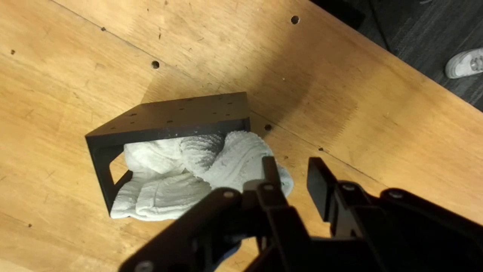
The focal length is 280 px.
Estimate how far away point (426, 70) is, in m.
1.199
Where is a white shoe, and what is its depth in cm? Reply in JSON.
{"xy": [466, 65], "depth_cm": 112.6}
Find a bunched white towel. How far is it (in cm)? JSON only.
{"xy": [203, 170], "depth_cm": 22.3}
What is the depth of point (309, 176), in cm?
17.0
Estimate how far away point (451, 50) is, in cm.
117.4
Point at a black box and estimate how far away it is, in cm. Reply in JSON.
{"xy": [193, 113], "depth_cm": 25.3}
